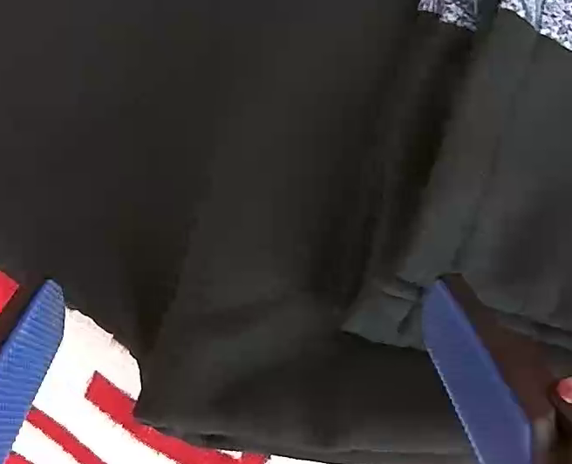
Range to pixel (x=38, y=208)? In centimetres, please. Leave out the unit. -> 17.1
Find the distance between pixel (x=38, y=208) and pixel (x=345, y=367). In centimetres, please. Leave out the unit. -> 11.3
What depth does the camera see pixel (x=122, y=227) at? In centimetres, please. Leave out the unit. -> 17.0
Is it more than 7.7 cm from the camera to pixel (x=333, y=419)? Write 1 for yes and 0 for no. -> 1
